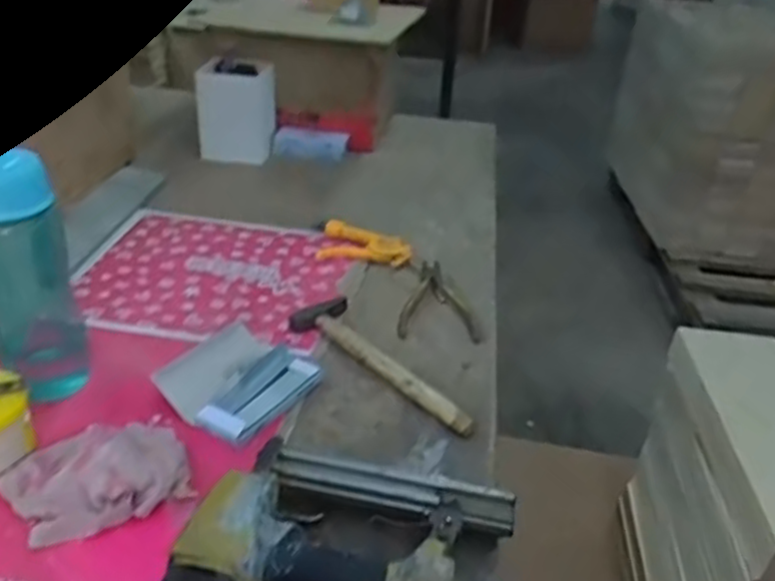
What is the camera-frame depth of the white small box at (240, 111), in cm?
121.7
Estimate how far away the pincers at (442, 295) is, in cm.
85.1
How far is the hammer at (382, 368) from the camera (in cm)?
74.1
